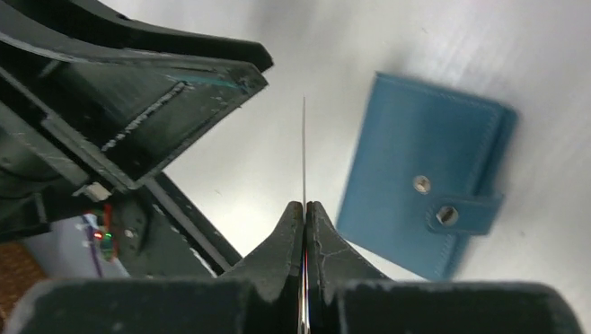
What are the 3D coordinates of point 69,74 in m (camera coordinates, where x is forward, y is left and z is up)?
(0.171, 0.098, 0.040)

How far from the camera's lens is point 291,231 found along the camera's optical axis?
0.356 ft

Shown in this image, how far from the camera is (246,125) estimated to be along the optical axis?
312mm

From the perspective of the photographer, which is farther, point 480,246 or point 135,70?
point 480,246

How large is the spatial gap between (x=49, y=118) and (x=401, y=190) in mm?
177

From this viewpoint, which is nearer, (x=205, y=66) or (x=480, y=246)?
(x=205, y=66)

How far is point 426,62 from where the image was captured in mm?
214

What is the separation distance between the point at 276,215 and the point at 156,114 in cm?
14.8

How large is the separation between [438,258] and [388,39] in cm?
12.9

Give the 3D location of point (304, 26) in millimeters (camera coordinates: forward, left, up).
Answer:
(262, -7, 95)

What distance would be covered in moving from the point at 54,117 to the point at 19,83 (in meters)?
0.017

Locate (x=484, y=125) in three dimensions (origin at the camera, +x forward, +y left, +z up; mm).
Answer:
(189, -94, 21)

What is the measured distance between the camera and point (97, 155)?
0.177 meters

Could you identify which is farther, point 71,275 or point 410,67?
point 71,275

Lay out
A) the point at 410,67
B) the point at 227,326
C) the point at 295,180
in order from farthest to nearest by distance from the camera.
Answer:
1. the point at 295,180
2. the point at 410,67
3. the point at 227,326

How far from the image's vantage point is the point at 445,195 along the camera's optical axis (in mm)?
206

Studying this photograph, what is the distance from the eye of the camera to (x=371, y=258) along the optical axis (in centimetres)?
25.4

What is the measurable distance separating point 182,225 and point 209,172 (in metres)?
0.076

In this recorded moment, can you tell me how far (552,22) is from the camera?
0.174m

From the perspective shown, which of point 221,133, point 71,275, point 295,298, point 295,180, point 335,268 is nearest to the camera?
point 295,298

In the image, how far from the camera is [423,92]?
0.677 feet

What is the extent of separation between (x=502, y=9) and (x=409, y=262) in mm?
144

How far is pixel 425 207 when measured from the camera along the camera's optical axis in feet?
0.703
